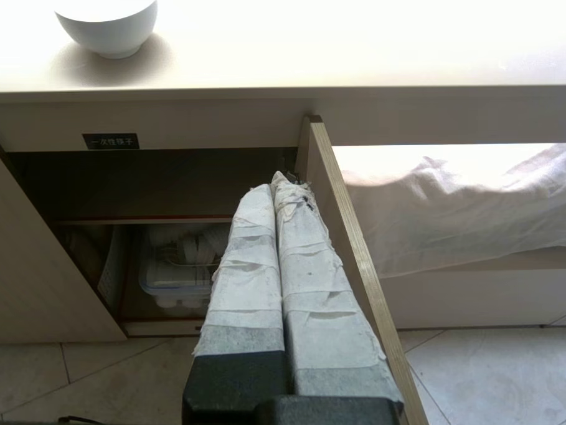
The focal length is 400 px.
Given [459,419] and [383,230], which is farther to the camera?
[459,419]

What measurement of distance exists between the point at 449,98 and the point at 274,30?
0.22 metres

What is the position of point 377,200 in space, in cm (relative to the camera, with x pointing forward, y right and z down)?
(77.9, 17.4, -2.2)

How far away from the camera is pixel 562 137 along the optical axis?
566mm

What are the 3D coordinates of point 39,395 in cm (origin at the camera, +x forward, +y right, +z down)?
(105.0, -68.6, 51.6)

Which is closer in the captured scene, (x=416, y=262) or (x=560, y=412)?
(x=416, y=262)

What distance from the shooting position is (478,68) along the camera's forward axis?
485 millimetres

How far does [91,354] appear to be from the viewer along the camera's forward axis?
3.701 ft

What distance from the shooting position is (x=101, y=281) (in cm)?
96.6

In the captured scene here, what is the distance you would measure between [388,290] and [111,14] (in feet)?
2.68

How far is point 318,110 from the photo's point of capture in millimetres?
476

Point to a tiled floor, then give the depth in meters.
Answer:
[28, 377], 1.074 meters

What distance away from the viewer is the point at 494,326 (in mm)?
1319

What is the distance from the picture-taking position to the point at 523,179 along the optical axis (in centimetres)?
82.2

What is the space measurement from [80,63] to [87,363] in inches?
38.55

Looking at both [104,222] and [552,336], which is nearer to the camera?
[104,222]

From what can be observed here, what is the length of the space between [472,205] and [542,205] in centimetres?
15.6

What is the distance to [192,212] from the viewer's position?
2.775 feet
